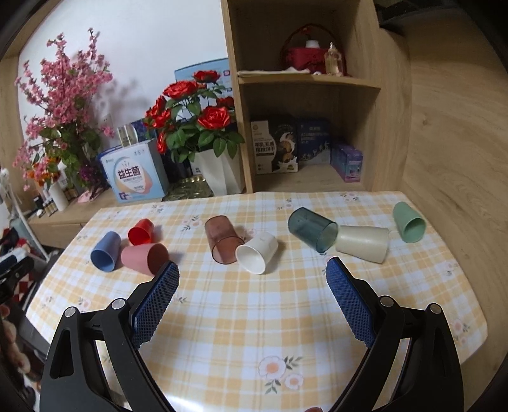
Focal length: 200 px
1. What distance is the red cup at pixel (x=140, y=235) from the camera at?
45.9 centimeters
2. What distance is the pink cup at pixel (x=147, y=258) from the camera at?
33.3 centimeters
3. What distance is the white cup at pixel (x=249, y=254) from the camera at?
37.2 centimeters
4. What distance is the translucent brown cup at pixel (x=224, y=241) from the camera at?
36.3 centimeters
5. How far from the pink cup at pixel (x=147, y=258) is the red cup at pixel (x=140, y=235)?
15.9 centimeters
